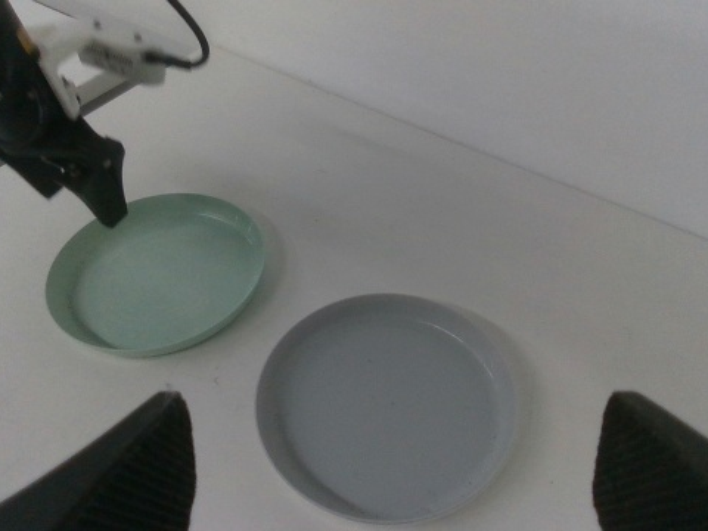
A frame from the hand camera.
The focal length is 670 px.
How much distance separates the camera from the spot at (435, 457)? Answer in a sentence. Answer: From the lens, the spot at (435, 457) is about 46.0 centimeters away.
Which of these is closer to the viewer: the spot at (369, 213) or the spot at (139, 440)? Answer in a sentence. Answer: Between the spot at (369, 213) and the spot at (139, 440), the one closer to the camera is the spot at (139, 440).
What is the Euclidean distance between the spot at (661, 158) and the spot at (530, 465)? Answer in a sentence. Answer: The vector from the spot at (661, 158) to the spot at (530, 465) has a length of 29.8 centimeters.
quick check: the spot at (661, 158) or the spot at (27, 77) closer to cam? Answer in a sentence. Answer: Between the spot at (661, 158) and the spot at (27, 77), the one more in the foreground is the spot at (27, 77).
Work out how far the spot at (530, 465) is from the camera's viewpoint. Answer in a sentence. Answer: The range from the camera to the spot at (530, 465) is 46.0 centimeters.
